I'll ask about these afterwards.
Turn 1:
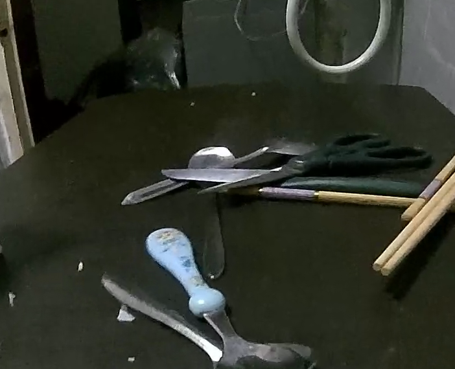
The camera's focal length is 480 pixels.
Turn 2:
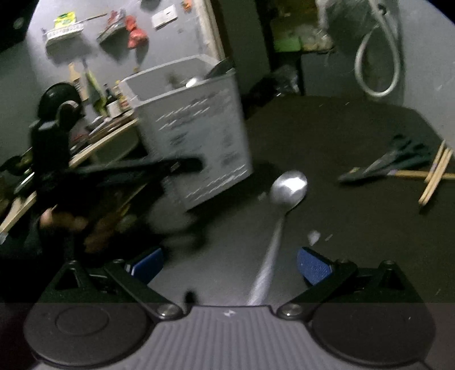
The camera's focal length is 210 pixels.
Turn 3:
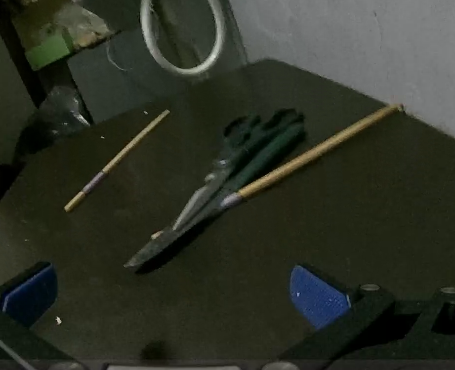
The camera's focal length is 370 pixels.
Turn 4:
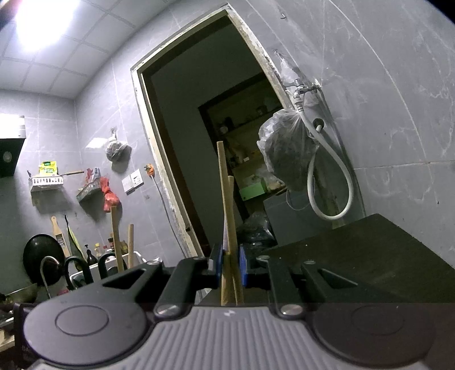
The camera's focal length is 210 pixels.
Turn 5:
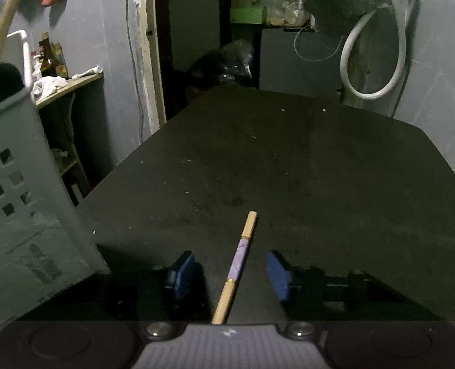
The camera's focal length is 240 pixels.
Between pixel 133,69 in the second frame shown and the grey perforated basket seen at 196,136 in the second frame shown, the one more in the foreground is the grey perforated basket seen at 196,136 in the second frame shown.
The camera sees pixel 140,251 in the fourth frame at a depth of 122cm.
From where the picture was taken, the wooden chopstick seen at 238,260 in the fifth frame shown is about 16cm away.
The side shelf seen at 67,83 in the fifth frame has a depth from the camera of 75cm.
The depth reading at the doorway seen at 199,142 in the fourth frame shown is 230cm.
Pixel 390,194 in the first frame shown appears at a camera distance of 32cm.
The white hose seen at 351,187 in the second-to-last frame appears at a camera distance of 68cm.
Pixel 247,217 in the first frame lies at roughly 32cm from the camera.
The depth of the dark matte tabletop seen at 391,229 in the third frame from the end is 19cm.
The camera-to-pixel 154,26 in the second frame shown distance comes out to 85cm.
